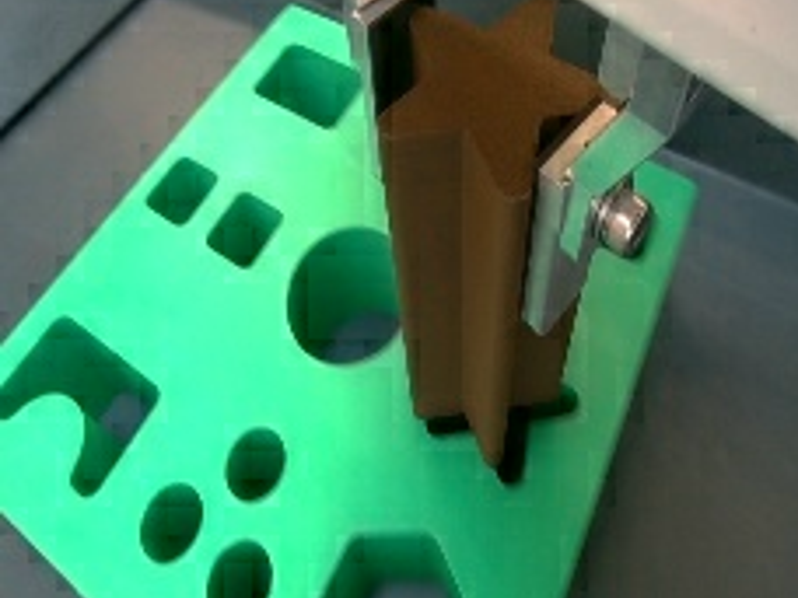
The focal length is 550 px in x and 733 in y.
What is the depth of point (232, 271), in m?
0.23
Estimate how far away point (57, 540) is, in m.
0.19
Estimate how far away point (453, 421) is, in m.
0.20
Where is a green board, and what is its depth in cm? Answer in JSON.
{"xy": [180, 442], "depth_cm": 20.1}
